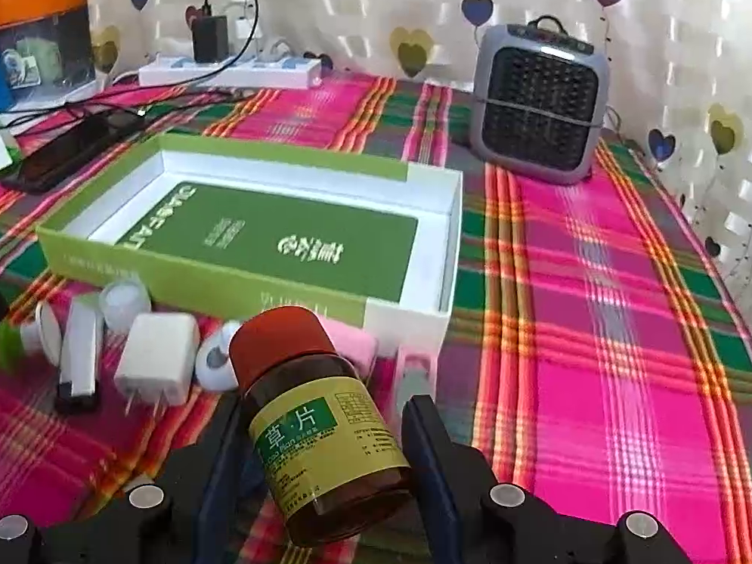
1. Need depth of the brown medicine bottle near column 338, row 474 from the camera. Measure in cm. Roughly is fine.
9 centimeters
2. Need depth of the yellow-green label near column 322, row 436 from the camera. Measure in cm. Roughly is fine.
9 centimeters
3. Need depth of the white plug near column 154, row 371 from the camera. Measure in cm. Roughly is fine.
19 centimeters
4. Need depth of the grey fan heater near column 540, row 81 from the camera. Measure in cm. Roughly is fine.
32 centimeters
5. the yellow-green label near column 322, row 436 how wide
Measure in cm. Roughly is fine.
3 centimeters
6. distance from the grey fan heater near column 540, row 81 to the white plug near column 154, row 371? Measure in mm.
350 millimeters
